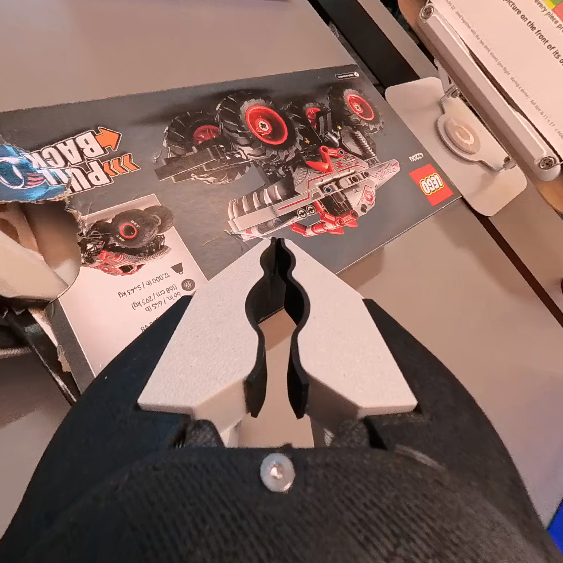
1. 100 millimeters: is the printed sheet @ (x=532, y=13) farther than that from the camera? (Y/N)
Y
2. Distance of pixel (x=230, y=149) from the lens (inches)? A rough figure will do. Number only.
6
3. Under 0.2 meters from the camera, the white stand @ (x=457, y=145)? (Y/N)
N
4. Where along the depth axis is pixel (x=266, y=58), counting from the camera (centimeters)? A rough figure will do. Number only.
34
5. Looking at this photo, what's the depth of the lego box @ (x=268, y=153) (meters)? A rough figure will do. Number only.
0.17
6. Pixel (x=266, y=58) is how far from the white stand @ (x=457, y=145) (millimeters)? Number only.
280
